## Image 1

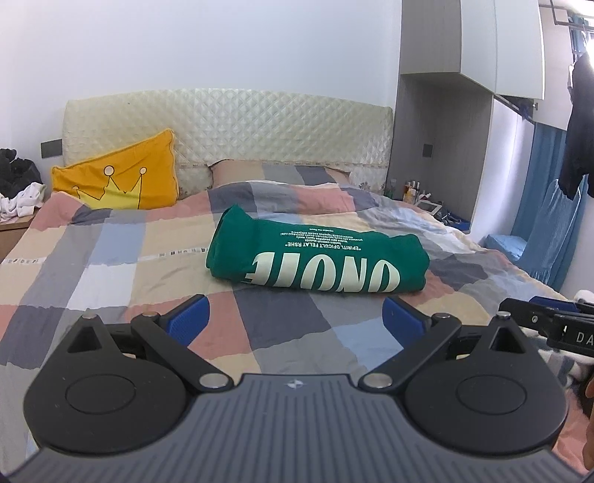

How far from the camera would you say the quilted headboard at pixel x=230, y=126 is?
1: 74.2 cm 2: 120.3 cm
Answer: 2
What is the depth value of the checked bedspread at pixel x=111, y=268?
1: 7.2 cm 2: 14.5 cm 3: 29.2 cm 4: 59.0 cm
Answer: 4
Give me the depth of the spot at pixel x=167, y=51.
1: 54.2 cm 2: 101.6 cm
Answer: 2
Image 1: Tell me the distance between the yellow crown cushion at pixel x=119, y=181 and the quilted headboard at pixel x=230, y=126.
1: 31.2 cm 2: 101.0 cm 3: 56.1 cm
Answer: 3
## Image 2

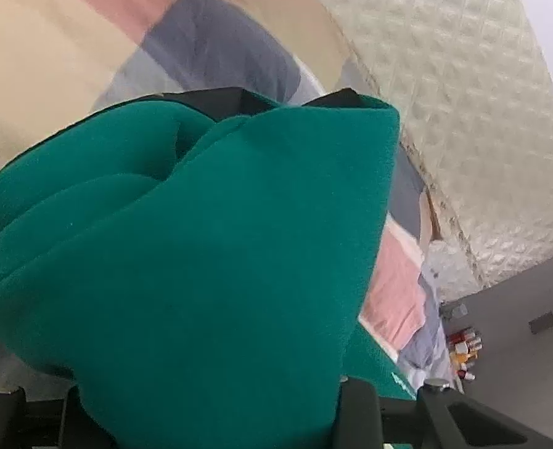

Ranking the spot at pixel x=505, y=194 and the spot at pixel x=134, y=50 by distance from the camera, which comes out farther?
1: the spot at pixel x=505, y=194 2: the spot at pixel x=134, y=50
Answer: 1
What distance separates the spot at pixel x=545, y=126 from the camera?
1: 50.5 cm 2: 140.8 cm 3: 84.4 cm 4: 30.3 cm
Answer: 3
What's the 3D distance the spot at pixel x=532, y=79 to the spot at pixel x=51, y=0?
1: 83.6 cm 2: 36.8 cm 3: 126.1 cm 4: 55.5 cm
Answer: 1
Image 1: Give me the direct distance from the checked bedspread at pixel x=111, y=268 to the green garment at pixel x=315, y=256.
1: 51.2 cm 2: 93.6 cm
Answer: 1
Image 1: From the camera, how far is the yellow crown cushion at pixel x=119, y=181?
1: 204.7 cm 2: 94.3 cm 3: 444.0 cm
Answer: 2
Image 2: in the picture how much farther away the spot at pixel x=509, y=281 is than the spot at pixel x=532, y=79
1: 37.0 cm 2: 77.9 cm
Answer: 1
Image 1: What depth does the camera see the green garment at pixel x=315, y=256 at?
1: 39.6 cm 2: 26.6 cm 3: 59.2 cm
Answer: 3
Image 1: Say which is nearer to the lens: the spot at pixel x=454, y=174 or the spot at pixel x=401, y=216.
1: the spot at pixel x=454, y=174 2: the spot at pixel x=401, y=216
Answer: 2
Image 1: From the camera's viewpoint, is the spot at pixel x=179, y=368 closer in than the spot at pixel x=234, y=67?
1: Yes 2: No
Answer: 1
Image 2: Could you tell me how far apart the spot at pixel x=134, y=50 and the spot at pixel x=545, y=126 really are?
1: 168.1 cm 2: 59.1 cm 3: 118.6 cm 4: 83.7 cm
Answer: 4
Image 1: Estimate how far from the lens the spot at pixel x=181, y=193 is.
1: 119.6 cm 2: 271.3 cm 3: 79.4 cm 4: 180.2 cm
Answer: 1
